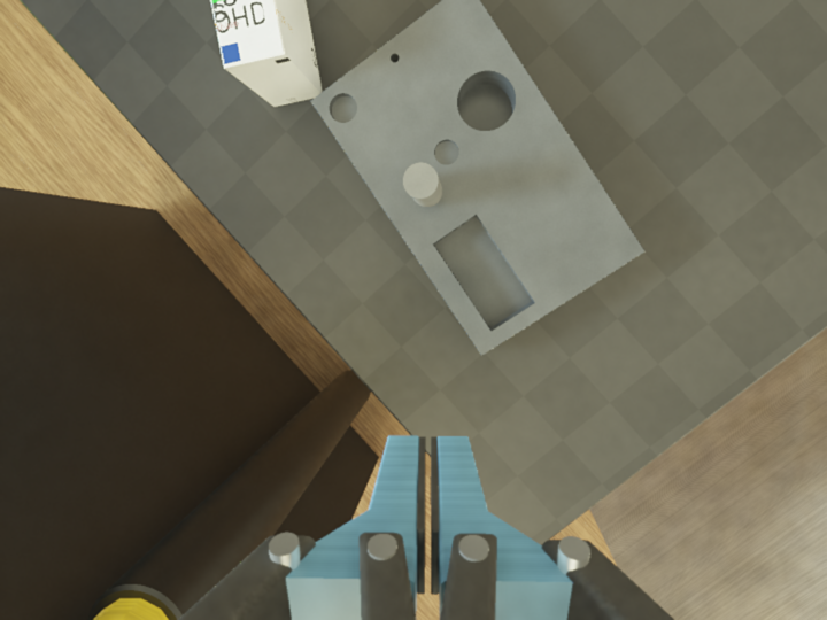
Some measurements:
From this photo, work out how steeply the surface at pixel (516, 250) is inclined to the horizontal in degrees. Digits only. 0
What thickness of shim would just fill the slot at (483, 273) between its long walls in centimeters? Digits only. 3.6
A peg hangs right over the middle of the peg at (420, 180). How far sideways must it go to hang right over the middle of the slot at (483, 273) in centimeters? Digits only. 6.8
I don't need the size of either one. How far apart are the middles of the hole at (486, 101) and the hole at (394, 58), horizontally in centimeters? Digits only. 6.8
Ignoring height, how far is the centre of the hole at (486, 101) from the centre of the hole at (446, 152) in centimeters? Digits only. 4.2
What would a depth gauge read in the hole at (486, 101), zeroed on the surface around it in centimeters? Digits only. 2.7
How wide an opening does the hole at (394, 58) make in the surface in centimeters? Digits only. 0.6
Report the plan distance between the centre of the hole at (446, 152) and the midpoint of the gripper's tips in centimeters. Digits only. 11.5
